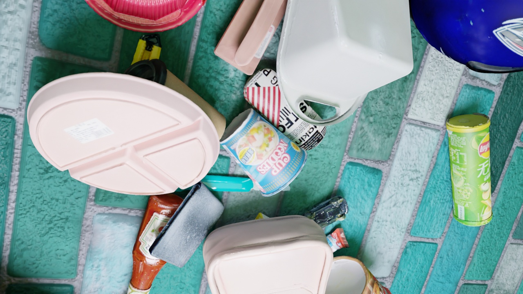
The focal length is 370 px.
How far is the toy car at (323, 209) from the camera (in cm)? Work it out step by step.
Edges: (305, 216), (345, 199)
Real size parallel to the image plane ≈ 7.8 cm
Size in pixels = √((345 - 305)² + (216 - 199)²) = 43 px
Depth = focal length · real size / size in pixels = 370 · 7.8 / 43 = 67.1 cm
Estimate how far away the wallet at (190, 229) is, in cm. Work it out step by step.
Edges: (211, 192), (163, 260)
Real size parallel to the image plane ≈ 12.6 cm
Size in pixels = √((211 - 163)² + (260 - 192)²) = 83 px
Depth = focal length · real size / size in pixels = 370 · 12.6 / 83 = 56.2 cm
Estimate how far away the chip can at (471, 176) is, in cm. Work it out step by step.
Edges: (467, 114), (476, 226)
Real size parallel to the image plane ≈ 21.7 cm
Size in pixels = √((476 - 467)² + (226 - 114)²) = 112 px
Depth = focal length · real size / size in pixels = 370 · 21.7 / 112 = 71.7 cm
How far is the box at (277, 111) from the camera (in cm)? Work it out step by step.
Edges: (250, 76), (318, 144)
Real size parallel to the image plane ≈ 15.1 cm
Size in pixels = √((318 - 250)² + (144 - 76)²) = 96 px
Depth = focal length · real size / size in pixels = 370 · 15.1 / 96 = 58.2 cm
